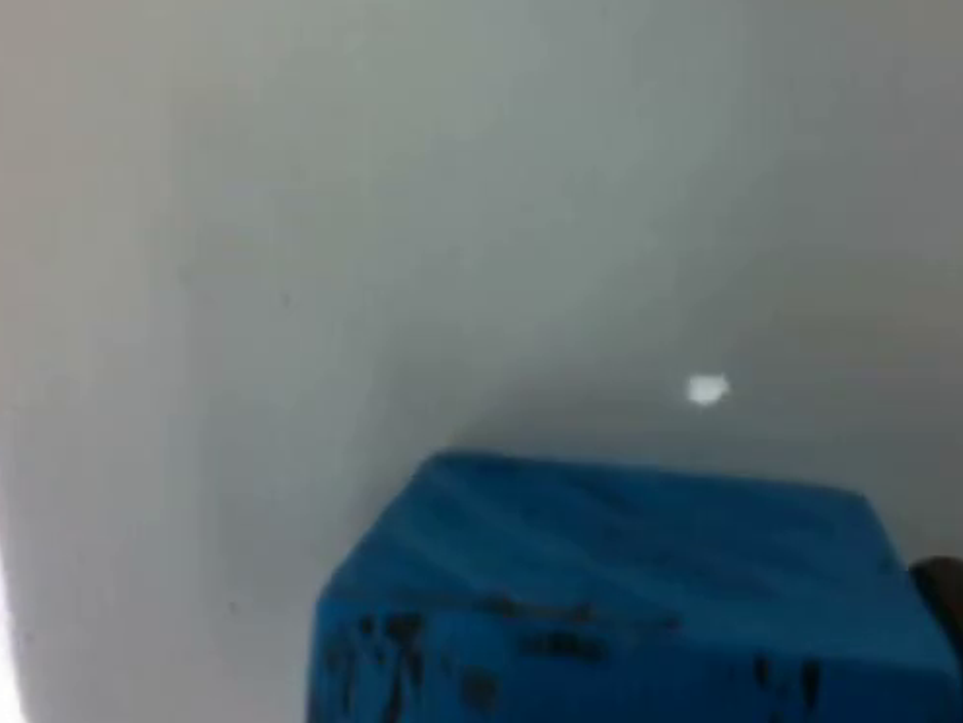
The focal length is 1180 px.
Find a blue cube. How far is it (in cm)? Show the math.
Location: (632, 612)
Opposite edges: (318, 605), (924, 605)
Size in pixels = 924 - 318 = 606 px
Real size: about 5.3 cm
Depth = focal length * real size / size in pixels = 1180 * 5.3 / 606 = 10.3 cm
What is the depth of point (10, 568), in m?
0.150
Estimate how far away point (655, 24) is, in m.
0.134
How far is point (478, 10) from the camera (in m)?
0.136
